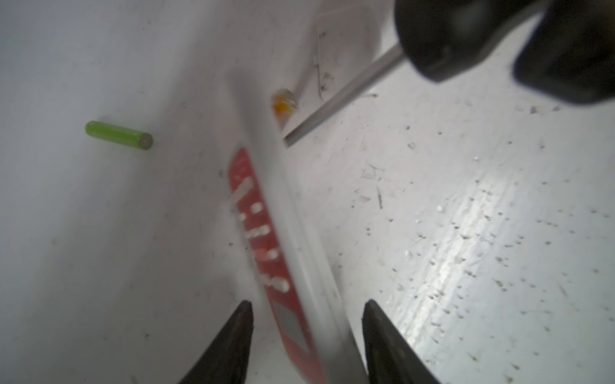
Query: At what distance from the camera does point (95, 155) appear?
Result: 149 millimeters
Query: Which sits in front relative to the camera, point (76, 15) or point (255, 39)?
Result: Point (255, 39)
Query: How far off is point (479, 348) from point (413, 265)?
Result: 48 millimeters
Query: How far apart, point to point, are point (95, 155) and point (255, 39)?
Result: 132 millimeters
